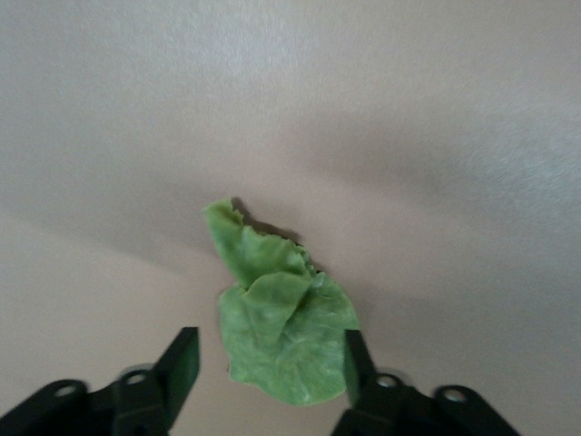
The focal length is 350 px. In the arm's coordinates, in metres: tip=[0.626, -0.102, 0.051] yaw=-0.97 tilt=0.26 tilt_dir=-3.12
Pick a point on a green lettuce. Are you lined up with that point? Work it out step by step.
Green lettuce: pixel (285, 315)
Going straight down, the gripper lands at: (283, 314)
Error right in the picture ≈ 0.001 m
Error up in the picture ≈ -0.002 m
Picture right, in the arm's axes = (cos(yaw), sin(yaw)) = (cos(-0.97), sin(-0.97)) = (0.565, -0.825)
Picture up, in the arm's axes = (-sin(yaw), cos(yaw)) = (0.825, 0.565)
Move = error right × picture right + error up × picture up = 0.001 × (0.565, -0.825) + (-0.002) × (0.825, 0.565) = (-0.001, -0.002) m
Target = tip + move = (0.626, -0.102) + (-0.001, -0.002) = (0.625, -0.104) m
Length of the move = √((-0.001)² + (-0.002)²) = 0.002 m
Lined up (within 0.02 m)? 0.002 < 0.02, so yes
